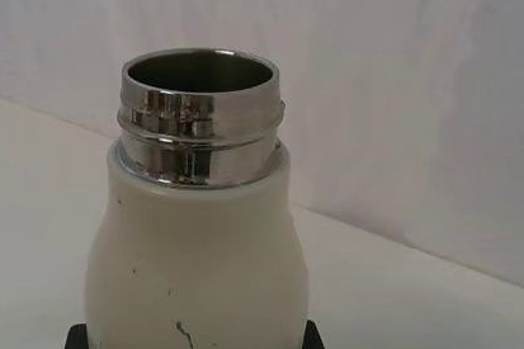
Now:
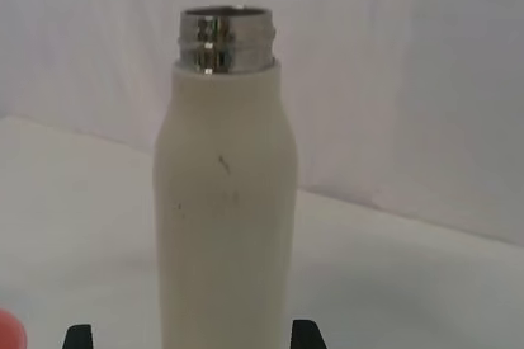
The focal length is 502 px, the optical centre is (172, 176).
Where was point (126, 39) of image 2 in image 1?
[119, 22]
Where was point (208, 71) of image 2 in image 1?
[165, 181]
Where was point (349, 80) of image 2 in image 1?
[386, 92]
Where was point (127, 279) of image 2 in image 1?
hidden
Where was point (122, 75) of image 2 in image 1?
[114, 63]
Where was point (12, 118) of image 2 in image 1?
out of view
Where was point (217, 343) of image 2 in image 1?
out of view
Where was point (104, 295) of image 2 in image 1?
out of view
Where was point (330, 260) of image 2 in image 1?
[348, 320]
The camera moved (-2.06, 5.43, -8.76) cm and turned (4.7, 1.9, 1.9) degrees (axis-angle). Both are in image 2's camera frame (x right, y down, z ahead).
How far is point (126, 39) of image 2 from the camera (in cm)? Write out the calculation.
In image 1: (119, 22)
Lens distortion: small
Without the rotation = (119, 22) rotated by (-4.7, -1.9, -1.9) degrees = (99, 68)
Parallax in y = 68 − 39 = 29 px
Pixels from centre = 68 − 176 = -108 px
Depth = (focal length × move down − pixels from centre × move ahead) / parallax = (502 × 5.43 − (-108) × (-8.76)) / 29 = (2725.86 − 946.08) / 29 = 1779.78 / 29 = 61.4 cm
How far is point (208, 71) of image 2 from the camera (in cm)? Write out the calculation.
In image 1: (165, 181)
Lens distortion: small
Without the rotation = (165, 181) rotated by (-4.7, -1.9, -1.9) degrees = (149, 223)
Parallax in y = 223 − 71 = 152 px
Pixels from centre = 223 − 176 = 47 px
Depth = (focal length × move down − pixels from centre × move ahead) / parallax = (502 × 5.43 − 47 × (-8.76)) / 152 = (2725.86 − (-411.72)) / 152 = 3137.58 / 152 = 20.6 cm
